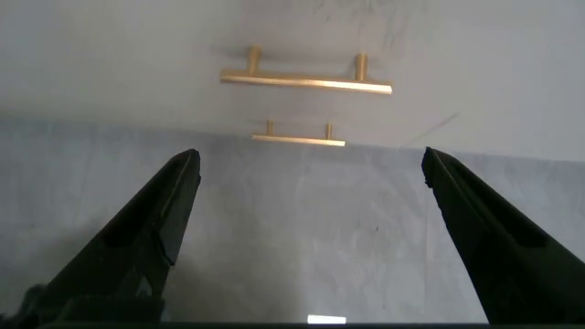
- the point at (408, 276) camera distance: 25.0 inches
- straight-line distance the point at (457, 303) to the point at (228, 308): 19.0 inches
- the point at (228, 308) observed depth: 24.7 inches
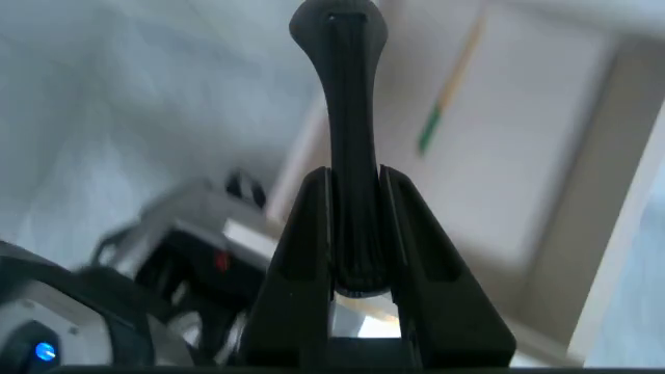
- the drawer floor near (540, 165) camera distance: 19.3 inches
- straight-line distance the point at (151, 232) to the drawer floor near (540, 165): 29.0 inches
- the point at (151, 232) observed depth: 28.3 inches
